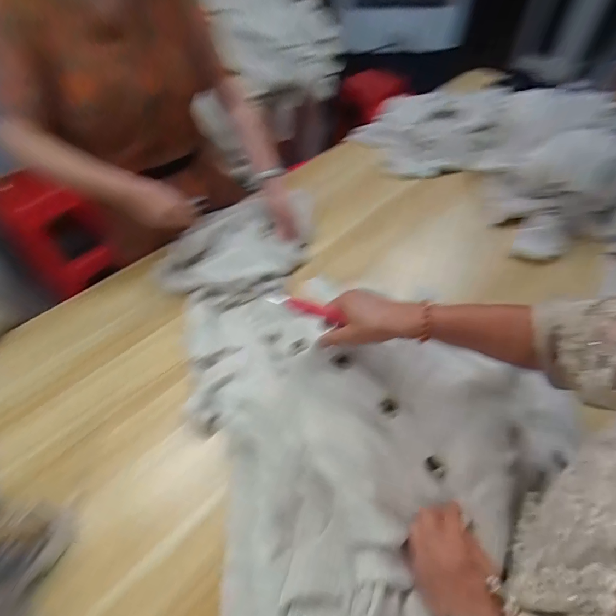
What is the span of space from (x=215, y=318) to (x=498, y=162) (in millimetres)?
843

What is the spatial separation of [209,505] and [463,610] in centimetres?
37.5

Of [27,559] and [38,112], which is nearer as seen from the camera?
[27,559]

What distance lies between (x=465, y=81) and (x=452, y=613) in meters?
1.487

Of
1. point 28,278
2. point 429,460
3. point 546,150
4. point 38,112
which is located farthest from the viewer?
point 28,278

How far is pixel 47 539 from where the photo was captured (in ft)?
1.747

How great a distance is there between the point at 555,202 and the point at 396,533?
2.753 feet

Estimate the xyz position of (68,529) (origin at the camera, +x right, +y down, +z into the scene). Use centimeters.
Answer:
(-36.6, 33.8, 54.9)

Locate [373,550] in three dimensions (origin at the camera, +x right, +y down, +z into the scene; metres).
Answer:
(0.070, 0.258, 0.382)

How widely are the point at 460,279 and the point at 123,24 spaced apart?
89.3 centimetres

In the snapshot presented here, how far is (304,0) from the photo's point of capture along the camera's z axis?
4.473 feet

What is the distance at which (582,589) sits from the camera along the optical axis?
0.235 m

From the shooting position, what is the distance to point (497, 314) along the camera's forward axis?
1.371 feet

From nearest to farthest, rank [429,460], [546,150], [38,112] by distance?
1. [429,460]
2. [38,112]
3. [546,150]

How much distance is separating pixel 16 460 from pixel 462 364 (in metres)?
0.723

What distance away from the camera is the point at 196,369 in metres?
0.685

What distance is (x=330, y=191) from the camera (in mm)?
1211

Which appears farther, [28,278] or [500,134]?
[28,278]

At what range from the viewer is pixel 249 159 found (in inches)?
42.58

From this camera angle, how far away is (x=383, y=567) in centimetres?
37.4

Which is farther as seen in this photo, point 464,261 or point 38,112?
point 464,261

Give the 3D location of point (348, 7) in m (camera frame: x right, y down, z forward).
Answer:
(0.220, -1.619, 1.932)

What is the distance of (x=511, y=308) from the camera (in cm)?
42.2
